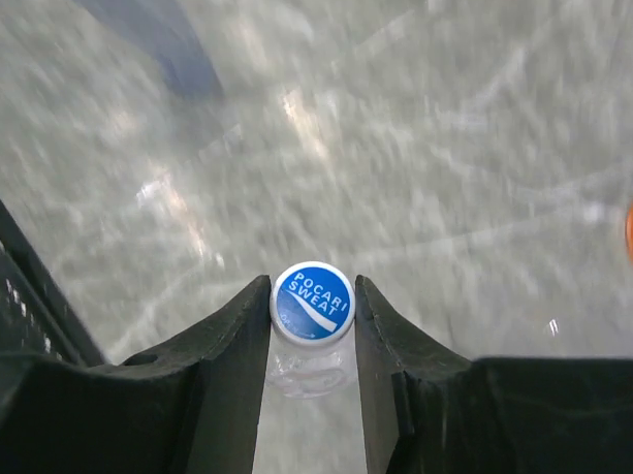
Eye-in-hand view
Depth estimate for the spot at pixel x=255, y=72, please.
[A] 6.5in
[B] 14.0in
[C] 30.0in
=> B
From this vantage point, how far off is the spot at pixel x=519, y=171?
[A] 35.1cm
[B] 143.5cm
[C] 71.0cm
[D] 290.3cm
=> A
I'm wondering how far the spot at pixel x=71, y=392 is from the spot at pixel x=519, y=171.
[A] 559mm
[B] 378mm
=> B
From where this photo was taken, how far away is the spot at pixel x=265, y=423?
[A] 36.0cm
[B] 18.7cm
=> A
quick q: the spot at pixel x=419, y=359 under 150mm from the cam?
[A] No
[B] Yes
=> B
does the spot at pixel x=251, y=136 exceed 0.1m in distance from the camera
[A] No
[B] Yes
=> B
